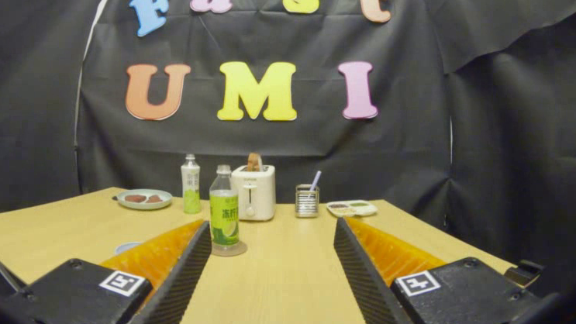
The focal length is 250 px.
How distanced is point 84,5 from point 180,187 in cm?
129.9

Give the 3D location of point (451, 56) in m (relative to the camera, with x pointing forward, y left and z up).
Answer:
(0.844, -0.752, 0.499)

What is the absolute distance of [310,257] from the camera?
48.5 cm

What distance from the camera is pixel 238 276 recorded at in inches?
15.69

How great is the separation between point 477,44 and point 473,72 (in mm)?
138

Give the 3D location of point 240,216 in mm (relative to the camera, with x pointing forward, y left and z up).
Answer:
(720, 137, -190)

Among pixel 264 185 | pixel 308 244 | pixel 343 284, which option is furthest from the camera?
pixel 264 185

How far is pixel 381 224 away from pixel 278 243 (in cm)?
29.8

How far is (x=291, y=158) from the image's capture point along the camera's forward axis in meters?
1.028

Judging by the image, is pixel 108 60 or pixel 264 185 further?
pixel 108 60

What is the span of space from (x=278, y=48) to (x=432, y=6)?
0.848m

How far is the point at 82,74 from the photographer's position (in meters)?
0.893

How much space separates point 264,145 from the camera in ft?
3.353

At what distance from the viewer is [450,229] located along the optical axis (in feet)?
3.115

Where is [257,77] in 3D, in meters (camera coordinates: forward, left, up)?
(1.006, 0.129, 0.409)

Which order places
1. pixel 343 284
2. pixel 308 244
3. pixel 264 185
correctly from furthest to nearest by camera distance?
pixel 264 185 → pixel 308 244 → pixel 343 284

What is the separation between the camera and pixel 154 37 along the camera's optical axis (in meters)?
0.952

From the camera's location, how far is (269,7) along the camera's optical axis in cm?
96.4

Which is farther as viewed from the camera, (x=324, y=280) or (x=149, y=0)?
(x=149, y=0)

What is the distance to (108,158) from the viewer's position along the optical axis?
97.1 cm

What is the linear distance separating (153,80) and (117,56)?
30.4cm

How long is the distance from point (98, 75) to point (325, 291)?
4.465 ft

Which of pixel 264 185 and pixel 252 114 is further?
pixel 252 114
